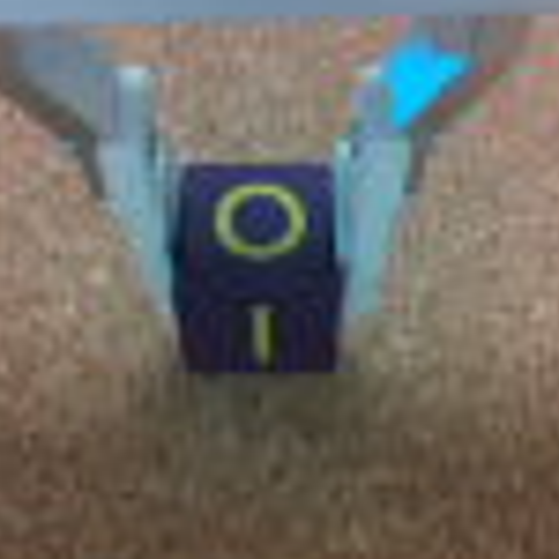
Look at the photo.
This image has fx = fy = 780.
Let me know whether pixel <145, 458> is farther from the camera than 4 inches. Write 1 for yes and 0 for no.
1
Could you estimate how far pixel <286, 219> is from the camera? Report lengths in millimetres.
186 millimetres.
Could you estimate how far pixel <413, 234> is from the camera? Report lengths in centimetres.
23.5 centimetres.
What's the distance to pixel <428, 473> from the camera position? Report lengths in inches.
7.6 inches.
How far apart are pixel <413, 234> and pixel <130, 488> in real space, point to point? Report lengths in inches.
4.3 inches.
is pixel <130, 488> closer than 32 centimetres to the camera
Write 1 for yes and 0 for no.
1
